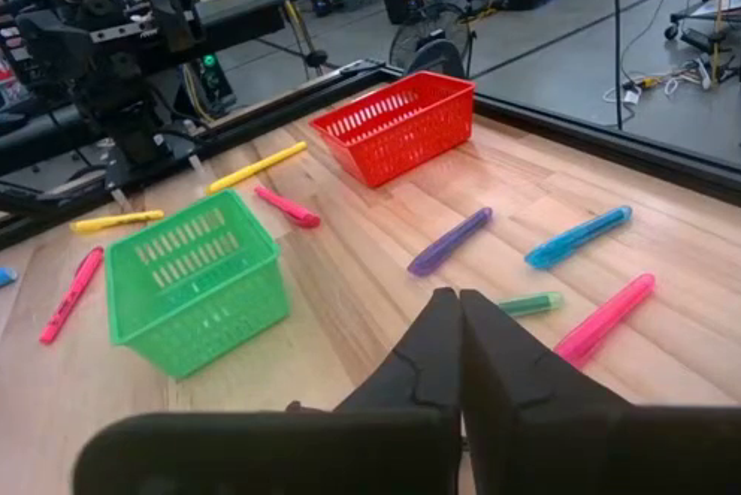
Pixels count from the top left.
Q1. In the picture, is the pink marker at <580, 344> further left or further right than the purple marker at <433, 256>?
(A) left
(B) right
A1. B

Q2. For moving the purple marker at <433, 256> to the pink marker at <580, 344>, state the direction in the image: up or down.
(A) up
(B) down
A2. B

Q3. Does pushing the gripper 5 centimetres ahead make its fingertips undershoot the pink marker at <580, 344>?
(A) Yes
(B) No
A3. A

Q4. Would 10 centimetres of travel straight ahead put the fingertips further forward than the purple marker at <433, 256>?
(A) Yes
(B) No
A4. B

